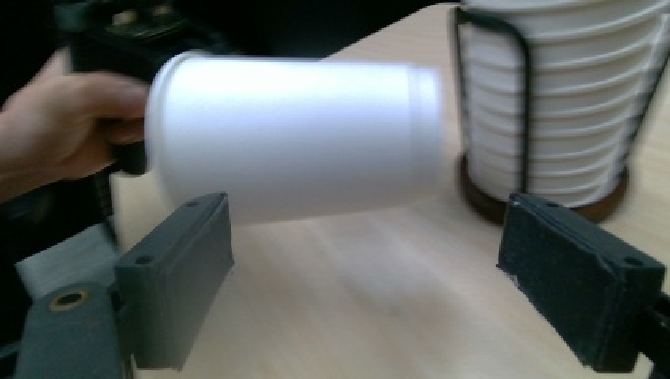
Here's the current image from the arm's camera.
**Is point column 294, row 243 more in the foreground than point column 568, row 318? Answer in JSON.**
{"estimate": false}

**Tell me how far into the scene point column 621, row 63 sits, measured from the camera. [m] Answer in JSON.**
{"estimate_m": 0.154}

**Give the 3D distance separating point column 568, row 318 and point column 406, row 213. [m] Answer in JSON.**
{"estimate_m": 0.187}

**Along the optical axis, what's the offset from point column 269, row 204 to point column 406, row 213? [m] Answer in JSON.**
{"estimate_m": 0.117}

